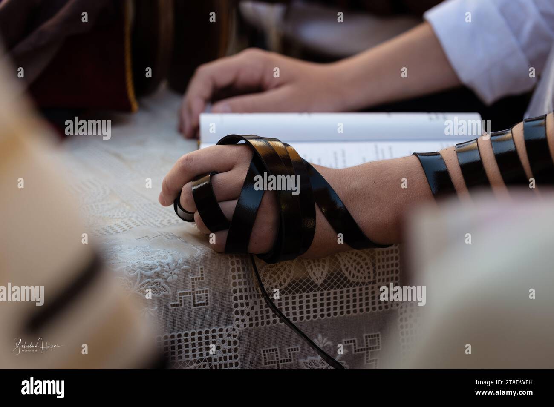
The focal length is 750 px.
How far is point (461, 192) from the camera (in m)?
0.495
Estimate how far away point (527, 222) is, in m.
0.476
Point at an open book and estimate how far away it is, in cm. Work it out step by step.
Pixel: (346, 133)
Edges: (200, 130), (479, 135)
Size in pixels = sqrt((479 - 200)^2 + (135 - 130)^2) = 279 px
True size ≈ 23.0 cm
Depth = focal length * true size / size in pixels = 750 * 23.0 / 279 = 61.8 cm
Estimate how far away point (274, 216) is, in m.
0.478
